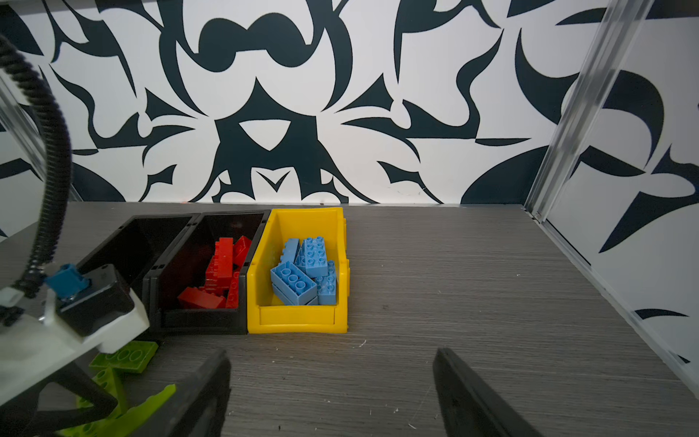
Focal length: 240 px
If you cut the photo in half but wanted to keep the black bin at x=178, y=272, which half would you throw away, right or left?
right
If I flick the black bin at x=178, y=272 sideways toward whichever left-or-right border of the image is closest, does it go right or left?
left
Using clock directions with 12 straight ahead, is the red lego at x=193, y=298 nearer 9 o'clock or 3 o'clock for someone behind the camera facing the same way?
9 o'clock
